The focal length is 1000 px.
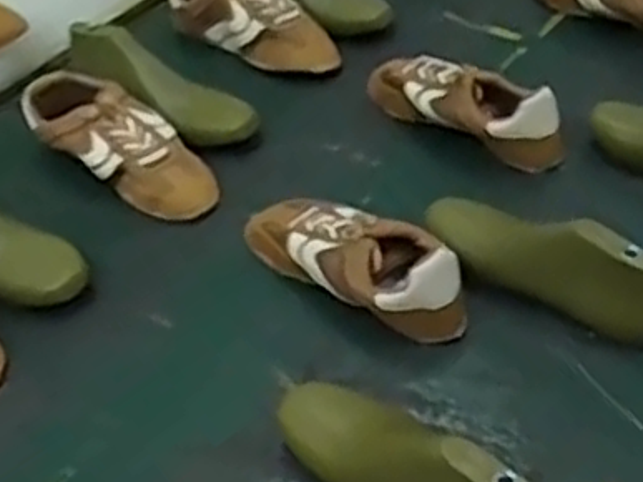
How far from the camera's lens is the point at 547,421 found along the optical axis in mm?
759

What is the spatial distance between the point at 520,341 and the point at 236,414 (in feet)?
0.780

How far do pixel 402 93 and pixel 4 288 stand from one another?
0.419 m

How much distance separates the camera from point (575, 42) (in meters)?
1.146

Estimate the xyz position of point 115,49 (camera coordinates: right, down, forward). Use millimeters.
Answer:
(-201, -190, 1087)

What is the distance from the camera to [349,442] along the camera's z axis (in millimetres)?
736

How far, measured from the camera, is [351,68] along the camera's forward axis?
3.712ft

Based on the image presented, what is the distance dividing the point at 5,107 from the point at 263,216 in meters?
0.381

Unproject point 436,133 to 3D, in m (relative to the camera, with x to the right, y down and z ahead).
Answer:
(0.122, -0.108, 1.038)

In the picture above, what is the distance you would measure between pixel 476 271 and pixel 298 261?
0.152m

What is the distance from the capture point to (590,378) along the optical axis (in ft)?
2.560

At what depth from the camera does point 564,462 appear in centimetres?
72.6

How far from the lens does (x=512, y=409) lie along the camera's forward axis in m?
0.772

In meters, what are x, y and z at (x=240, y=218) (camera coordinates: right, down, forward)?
(-0.071, -0.018, 0.975)

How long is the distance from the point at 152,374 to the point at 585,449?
0.361 metres

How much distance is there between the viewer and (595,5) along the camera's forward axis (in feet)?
3.721

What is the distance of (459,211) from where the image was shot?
2.823ft

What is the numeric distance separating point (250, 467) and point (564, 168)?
1.426ft
